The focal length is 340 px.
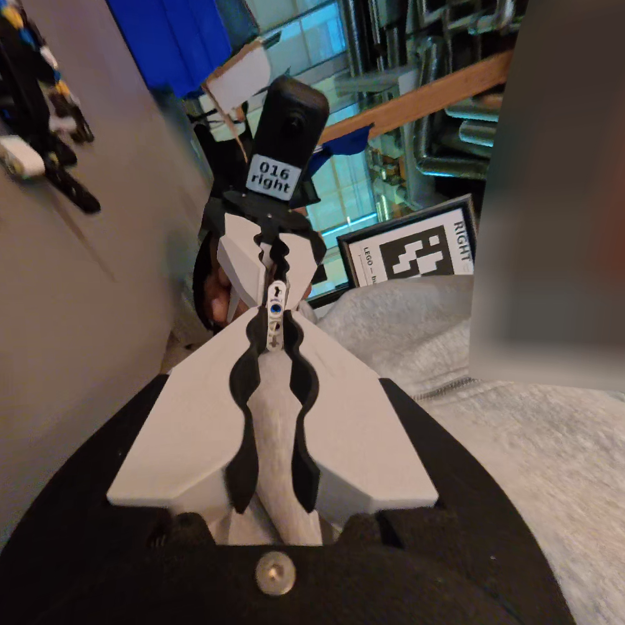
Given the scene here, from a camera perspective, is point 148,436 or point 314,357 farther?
point 314,357

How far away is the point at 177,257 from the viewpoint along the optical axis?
279 mm

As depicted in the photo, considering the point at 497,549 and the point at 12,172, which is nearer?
the point at 497,549

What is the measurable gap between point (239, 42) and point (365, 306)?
0.348 metres

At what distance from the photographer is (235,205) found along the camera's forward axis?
24.7 centimetres

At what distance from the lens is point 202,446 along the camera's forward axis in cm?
7.0

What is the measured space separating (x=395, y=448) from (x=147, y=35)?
0.473m

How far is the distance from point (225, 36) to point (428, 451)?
1.474 ft

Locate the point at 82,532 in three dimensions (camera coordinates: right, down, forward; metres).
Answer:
(-0.040, 0.038, 0.052)

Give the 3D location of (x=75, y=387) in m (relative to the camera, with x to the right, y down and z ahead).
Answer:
(-0.090, 0.029, 0.118)

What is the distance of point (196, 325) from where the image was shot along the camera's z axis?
282mm

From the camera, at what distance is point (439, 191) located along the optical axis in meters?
4.153

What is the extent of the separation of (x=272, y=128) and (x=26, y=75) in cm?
15.9

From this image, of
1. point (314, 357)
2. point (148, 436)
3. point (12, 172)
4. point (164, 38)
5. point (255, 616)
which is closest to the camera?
point (255, 616)

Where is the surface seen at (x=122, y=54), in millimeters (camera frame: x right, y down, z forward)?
(-188, -251, 340)

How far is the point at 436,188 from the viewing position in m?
4.193

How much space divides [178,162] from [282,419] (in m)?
0.338

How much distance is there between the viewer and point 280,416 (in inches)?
8.85

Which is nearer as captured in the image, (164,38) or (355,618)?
(355,618)

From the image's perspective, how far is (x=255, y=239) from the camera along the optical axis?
0.716ft

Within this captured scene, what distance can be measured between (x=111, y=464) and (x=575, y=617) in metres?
0.198

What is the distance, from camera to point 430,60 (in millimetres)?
3560

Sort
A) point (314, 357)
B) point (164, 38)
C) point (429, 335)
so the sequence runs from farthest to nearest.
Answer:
point (164, 38) > point (429, 335) > point (314, 357)
